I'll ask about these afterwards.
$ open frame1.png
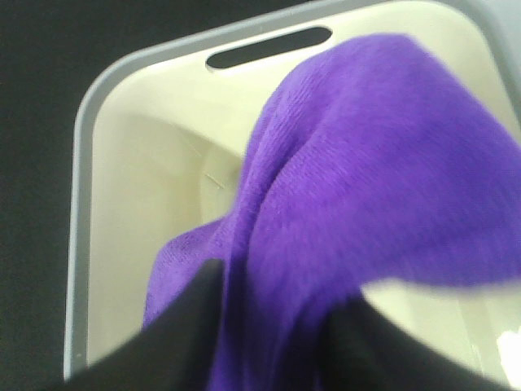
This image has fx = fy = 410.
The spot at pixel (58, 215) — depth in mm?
The spot at pixel (58, 215) has a depth from the camera of 491 mm.

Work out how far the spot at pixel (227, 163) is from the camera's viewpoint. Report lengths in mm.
The z-distance from the camera to the spot at pixel (227, 163) is 420 mm.

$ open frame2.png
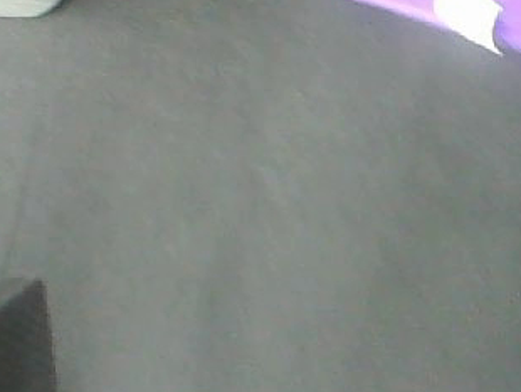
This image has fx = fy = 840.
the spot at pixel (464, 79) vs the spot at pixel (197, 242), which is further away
Comparing how far the spot at pixel (464, 79) and the spot at pixel (197, 242) are from the camera, the farther is the spot at pixel (197, 242).

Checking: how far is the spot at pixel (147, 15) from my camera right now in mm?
From the viewpoint of this photo, the spot at pixel (147, 15) is 548 mm away.

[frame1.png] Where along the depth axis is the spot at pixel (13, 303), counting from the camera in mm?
In camera coordinates, the spot at pixel (13, 303) has a depth of 478 mm.

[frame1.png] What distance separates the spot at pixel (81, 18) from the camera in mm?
The camera is separated from the spot at pixel (81, 18) by 529 mm.

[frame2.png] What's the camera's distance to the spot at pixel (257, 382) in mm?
The spot at pixel (257, 382) is at a depth of 490 mm.

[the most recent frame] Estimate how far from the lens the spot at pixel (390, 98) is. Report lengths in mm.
The distance from the camera to the spot at pixel (390, 98) is 432 mm.

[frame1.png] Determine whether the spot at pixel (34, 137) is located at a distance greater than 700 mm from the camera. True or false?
false

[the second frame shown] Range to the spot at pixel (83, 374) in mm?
The camera depth at the spot at pixel (83, 374) is 584 mm.

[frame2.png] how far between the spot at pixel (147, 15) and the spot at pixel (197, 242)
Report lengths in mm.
The spot at pixel (197, 242) lies at a distance from the spot at pixel (147, 15) of about 151 mm.

